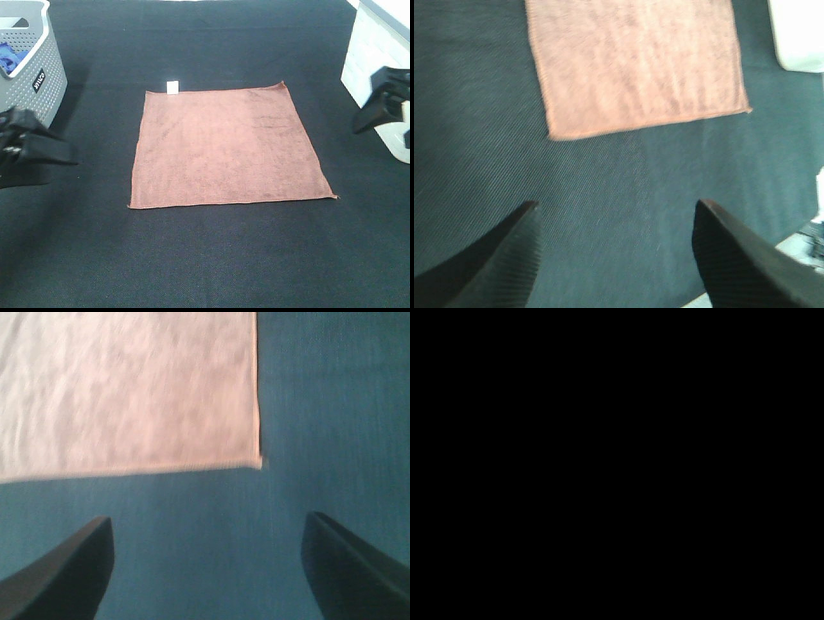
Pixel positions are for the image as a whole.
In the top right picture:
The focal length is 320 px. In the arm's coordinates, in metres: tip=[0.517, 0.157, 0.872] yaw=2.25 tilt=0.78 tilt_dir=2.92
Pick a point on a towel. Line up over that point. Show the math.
Towel: at (639, 63)
Where the gripper would land: (493, 194)
Error right in the image ≈ 0.151 m
Error up in the image ≈ 0.135 m
Image right, in the arm's axes = (cos(yaw), sin(yaw)) = (cos(2.25), sin(2.25)) = (-0.628, 0.778)
Image up, in the arm's axes = (-sin(yaw), cos(yaw)) = (-0.778, -0.628)
Move = error right × image right + error up × image up = 0.151 × (-0.628, 0.778) + 0.135 × (-0.778, -0.628) = (-0.200, 0.033) m
Goal = tip + move = (0.517, 0.157) + (-0.200, 0.033) = (0.317, 0.190) m
Length of the move = √((-0.200)² + 0.033²) = 0.203 m
Lined up already (within 0.02 m)? 0.203 ≥ 0.02, so no
